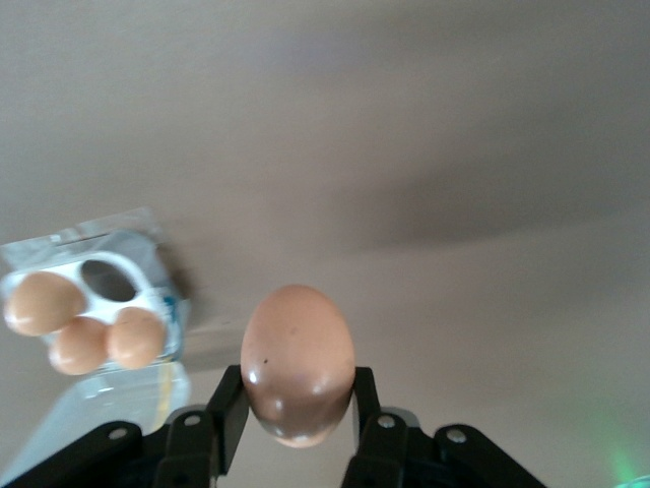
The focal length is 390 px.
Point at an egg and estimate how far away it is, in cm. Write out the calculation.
Pixel: (299, 361)
Edge pixels: (298, 285), (298, 446)
Span in pixels = 446 − 285 = 161 px
Physical span ≈ 6.1 cm
Depth = focal length × physical span ÷ span in pixels = 390 × 6.1 ÷ 161 = 14.8 cm
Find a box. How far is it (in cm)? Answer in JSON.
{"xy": [155, 294], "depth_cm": 28.2}
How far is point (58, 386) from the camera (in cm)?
39.7
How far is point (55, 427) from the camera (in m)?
0.297
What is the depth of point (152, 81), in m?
0.231
